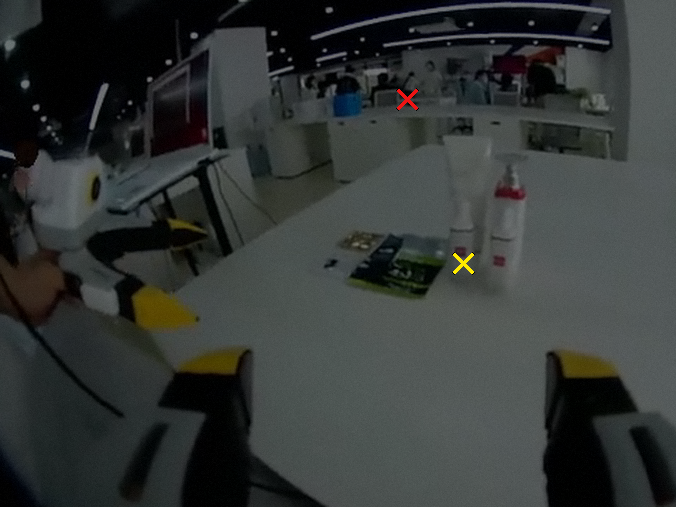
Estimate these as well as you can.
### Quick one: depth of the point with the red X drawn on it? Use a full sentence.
The distance between the lens and the point with the red X drawn on it is 4426 mm.

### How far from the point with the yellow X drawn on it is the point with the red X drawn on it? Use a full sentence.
The straight-line distance between the point with the red X drawn on it and the point with the yellow X drawn on it is 4942 mm.

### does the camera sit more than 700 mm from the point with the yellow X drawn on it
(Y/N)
N

